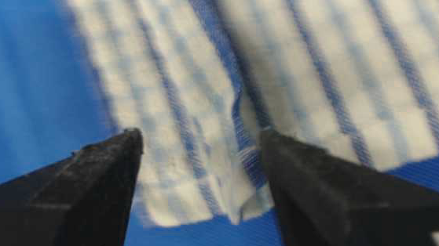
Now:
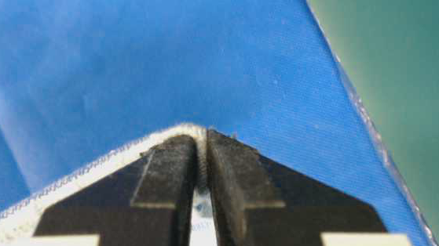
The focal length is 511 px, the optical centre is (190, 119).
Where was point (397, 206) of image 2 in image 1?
out of view
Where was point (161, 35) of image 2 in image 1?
out of view
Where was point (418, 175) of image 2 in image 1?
out of view
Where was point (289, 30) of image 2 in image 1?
out of view
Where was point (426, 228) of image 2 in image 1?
out of view
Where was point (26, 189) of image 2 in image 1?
out of view
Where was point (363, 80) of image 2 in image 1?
out of view
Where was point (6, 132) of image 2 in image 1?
out of view
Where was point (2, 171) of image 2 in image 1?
out of view
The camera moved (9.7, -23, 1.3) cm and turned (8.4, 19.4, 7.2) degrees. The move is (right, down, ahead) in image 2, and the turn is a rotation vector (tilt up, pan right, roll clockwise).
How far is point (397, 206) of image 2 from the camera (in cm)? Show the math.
In image 1: out of view, so can't triangulate
Estimated depth ≈ 24.9 cm
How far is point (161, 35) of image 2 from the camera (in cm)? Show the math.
In image 1: out of view, so can't triangulate
Estimated depth ≈ 24.9 cm
